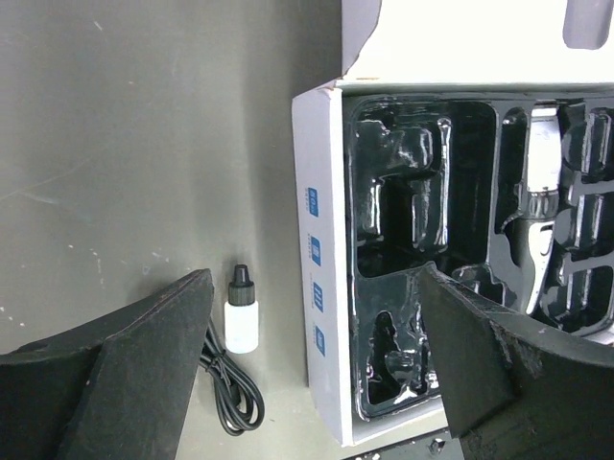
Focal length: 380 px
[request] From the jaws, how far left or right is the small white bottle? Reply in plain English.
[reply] Approximately 4.4 centimeters left.
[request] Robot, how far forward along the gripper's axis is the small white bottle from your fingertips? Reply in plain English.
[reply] The small white bottle: 2.6 centimeters.
